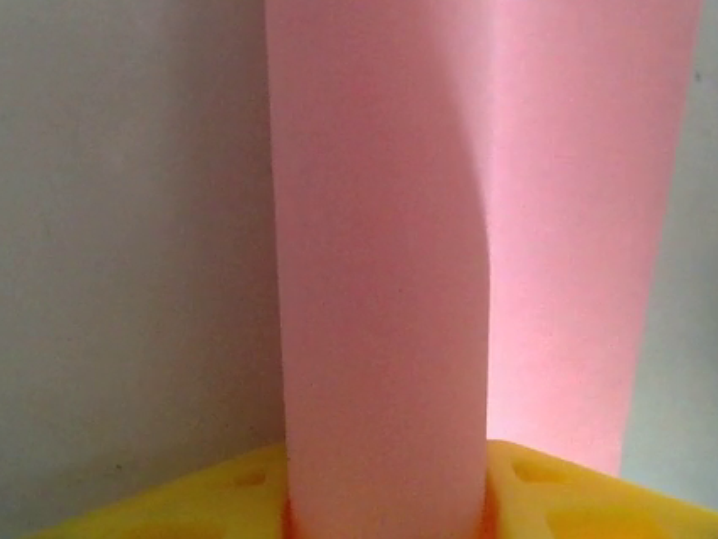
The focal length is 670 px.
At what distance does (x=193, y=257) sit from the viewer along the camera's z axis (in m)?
0.085

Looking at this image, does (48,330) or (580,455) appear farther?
(580,455)

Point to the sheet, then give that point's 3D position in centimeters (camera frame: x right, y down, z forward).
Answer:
[480, 163], at (1.3, -1.1, 6.8)

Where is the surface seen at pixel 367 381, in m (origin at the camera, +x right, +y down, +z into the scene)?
(0.001, 0.012, 0.071)

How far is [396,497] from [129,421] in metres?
0.037

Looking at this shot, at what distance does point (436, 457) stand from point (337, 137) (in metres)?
0.036

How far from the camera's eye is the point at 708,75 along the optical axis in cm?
12.1

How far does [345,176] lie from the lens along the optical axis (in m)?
0.066

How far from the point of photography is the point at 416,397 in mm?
71

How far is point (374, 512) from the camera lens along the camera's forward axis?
73 mm

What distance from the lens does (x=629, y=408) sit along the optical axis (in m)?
0.136

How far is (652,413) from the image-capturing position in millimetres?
140

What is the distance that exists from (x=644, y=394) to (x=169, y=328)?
100 millimetres

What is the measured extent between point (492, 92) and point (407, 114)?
1.1cm

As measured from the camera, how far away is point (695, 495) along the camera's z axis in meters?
0.157

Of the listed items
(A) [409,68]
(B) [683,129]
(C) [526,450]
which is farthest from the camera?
(B) [683,129]

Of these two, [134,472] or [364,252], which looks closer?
[364,252]

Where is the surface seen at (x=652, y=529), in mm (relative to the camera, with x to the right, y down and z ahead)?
(30, 27, 69)
